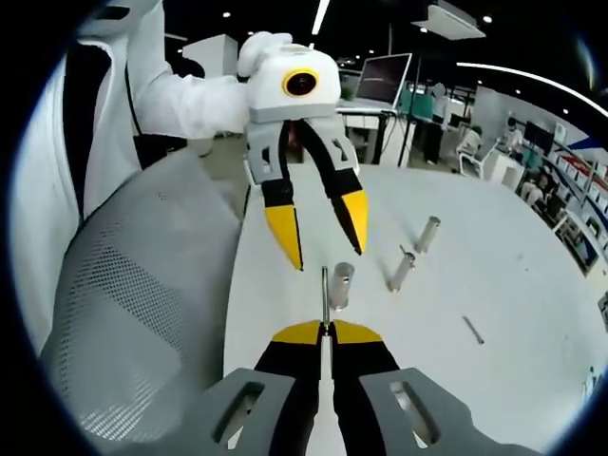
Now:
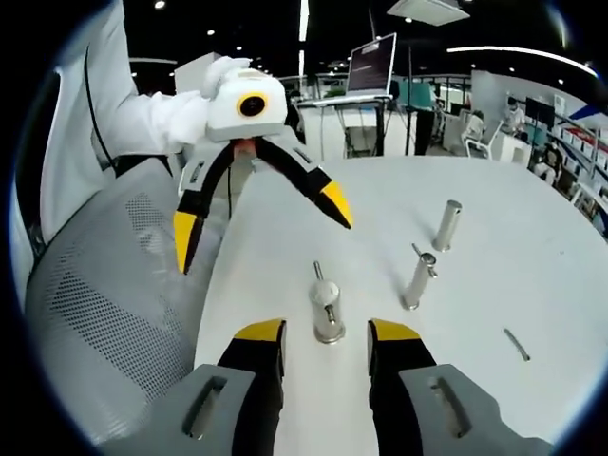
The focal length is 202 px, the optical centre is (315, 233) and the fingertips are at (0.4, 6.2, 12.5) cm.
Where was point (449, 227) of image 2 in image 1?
[428, 237]
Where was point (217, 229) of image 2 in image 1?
[237, 214]
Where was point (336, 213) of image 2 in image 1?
[349, 224]
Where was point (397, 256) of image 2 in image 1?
[385, 251]
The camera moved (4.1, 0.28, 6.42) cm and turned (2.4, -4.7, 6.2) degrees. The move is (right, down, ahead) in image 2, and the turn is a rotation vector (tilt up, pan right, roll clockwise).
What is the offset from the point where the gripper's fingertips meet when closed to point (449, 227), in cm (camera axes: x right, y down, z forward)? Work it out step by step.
In image 1: (428, 237)
Lens distortion: too large to triangulate
Depth ≈ 19.7 cm
Right of the camera ≈ 15.5 cm
Down from the camera ≈ -0.6 cm
Offset = (right, down, depth) - fingertips = (15.5, -0.6, 19.7) - (0.4, 6.2, 12.5) = (15.1, -6.8, 7.2) cm
Between the fingers? no
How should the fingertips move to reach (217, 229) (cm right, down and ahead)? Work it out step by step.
In image 1: (237, 214)
Lens distortion: too large to triangulate
Depth ≈ 29.0 cm
Right of the camera ≈ -15.5 cm
Down from the camera ≈ -0.6 cm
Offset = (right, down, depth) - fingertips = (-15.5, -0.6, 29.0) - (0.4, 6.2, 12.5) = (-15.9, -6.8, 16.5) cm
Between the fingers? no
